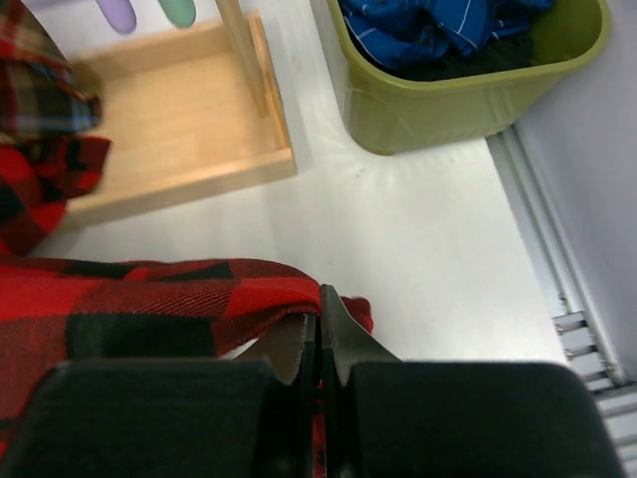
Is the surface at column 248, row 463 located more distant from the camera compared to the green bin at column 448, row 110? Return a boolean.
false
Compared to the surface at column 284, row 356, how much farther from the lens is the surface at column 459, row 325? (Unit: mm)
377 millimeters
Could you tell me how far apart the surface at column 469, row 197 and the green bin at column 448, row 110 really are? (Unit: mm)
132 millimeters
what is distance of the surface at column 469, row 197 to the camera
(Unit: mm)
500 millimeters
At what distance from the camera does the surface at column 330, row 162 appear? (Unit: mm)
522 millimeters
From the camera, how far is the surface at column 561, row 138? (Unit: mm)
482 millimeters
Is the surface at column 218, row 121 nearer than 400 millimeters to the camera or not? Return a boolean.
false
